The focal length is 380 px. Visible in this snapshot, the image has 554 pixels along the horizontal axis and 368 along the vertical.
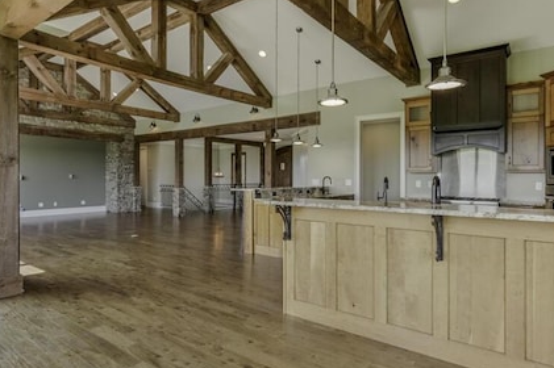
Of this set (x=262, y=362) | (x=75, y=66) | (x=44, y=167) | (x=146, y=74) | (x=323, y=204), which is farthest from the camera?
(x=44, y=167)

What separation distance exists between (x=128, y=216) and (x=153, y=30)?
648cm

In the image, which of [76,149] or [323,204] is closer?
[323,204]

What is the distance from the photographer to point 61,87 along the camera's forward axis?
9.40 m

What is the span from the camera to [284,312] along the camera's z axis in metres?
3.50

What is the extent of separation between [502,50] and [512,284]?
4.74 meters

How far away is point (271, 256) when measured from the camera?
589cm

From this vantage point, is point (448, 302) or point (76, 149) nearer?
point (448, 302)

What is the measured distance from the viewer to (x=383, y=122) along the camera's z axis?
857cm

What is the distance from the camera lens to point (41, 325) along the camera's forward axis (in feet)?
9.87

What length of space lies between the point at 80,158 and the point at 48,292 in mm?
9716

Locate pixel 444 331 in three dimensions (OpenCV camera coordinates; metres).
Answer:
(1.13, 1.02, 2.78)

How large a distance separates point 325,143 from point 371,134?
1506 millimetres

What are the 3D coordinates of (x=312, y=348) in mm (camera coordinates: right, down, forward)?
(241, 1199, 2835)

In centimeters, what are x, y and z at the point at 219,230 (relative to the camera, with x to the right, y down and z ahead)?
(-135, 105, 849)

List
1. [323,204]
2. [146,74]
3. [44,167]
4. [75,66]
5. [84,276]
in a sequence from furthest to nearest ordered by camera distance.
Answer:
[44,167]
[75,66]
[146,74]
[84,276]
[323,204]

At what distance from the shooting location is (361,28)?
4.61m

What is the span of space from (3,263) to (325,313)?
126 inches

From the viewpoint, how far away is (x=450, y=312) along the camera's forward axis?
9.07 ft

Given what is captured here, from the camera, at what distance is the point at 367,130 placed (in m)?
9.32

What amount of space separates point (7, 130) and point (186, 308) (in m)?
2.55

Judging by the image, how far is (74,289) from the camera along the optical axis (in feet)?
13.0
